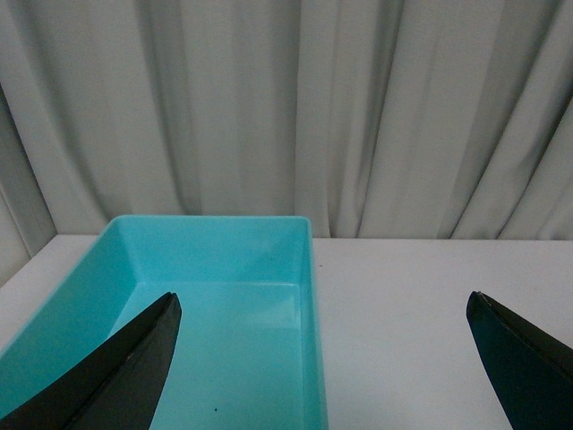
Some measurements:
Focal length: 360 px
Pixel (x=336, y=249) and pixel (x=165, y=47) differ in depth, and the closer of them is pixel (x=165, y=47).
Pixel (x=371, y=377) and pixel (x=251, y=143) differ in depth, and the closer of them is pixel (x=371, y=377).
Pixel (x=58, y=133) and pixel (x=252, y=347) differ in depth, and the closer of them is pixel (x=252, y=347).
